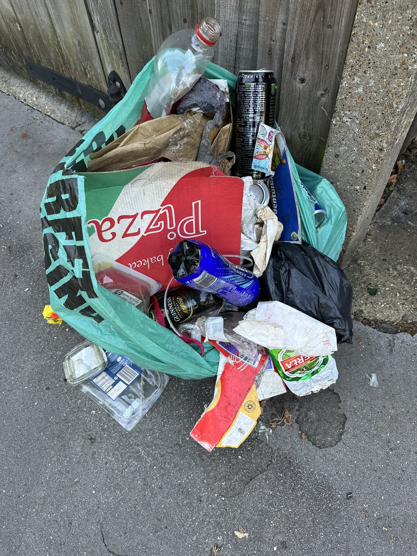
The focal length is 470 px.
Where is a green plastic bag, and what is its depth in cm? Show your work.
Position in the image: (76, 252)
Edges: (96, 125), (136, 363)
Apparent size = sqrt((136 - 96)^2 + (363 - 125)^2) = 241 px
Physical size: about 35.0 cm
Depth = focal length * physical size / apparent size = 470 * 35.0 / 241 = 68.3 cm
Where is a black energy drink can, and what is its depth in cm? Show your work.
Position in the image: (252, 116)
Edges: (242, 176), (259, 69)
Apparent size = sqrt((259 - 242)^2 + (176 - 69)^2) = 108 px
Physical size: about 16.9 cm
Depth = focal length * physical size / apparent size = 470 * 16.9 / 108 = 73.5 cm
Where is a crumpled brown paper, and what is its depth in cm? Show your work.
Position in the image: (153, 142)
Edges: (89, 163), (208, 120)
Apparent size = sqrt((208 - 89)^2 + (163 - 120)^2) = 127 px
Physical size: about 19.4 cm
Depth = focal length * physical size / apparent size = 470 * 19.4 / 127 = 71.8 cm
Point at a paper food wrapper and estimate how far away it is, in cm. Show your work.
Position in the image: (230, 402)
Edges: (210, 451), (243, 356)
Apparent size = sqrt((243 - 210)^2 + (451 - 356)^2) = 101 px
Physical size: about 15.6 cm
Depth = focal length * physical size / apparent size = 470 * 15.6 / 101 = 72.6 cm
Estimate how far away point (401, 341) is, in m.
0.829
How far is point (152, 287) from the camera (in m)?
0.772
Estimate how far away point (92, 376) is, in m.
0.821
